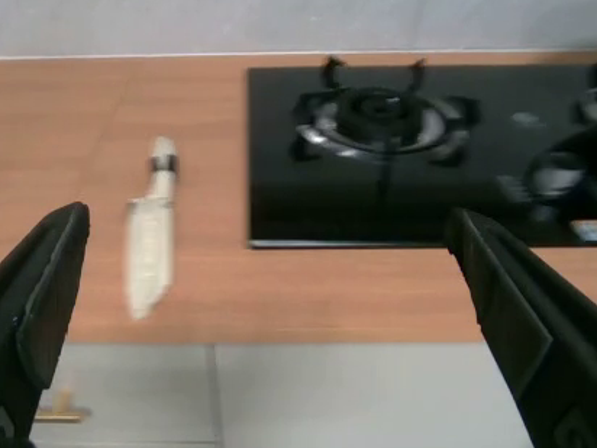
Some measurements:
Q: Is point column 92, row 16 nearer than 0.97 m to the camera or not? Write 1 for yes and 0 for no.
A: 1
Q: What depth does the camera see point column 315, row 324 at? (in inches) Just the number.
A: 14.8
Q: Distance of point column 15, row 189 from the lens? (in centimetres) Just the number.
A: 46.6
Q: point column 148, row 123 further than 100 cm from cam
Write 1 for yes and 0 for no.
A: 0
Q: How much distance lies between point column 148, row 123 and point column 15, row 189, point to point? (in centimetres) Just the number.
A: 18.1
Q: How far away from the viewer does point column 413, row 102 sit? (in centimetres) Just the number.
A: 64.2
